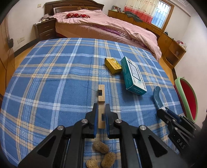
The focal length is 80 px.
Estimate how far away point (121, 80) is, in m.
0.18
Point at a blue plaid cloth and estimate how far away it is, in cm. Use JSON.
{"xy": [51, 77], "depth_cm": 14.6}
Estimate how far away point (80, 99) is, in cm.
13.3
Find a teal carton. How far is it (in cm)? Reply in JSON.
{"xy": [133, 76], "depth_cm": 14.5}
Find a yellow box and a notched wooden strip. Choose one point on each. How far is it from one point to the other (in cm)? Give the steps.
Yellow box: at (113, 65), depth: about 17.9 cm
Notched wooden strip: at (101, 97), depth: about 12.8 cm
Offset in the image plane: about 7.0 cm
Depth offset = 17.9 - 12.8 = 5.1 cm
Total distance = sqrt(offset in the image plane^2 + depth offset^2) = sqrt(7.0^2 + 5.1^2) = 8.7 cm
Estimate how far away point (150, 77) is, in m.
0.21
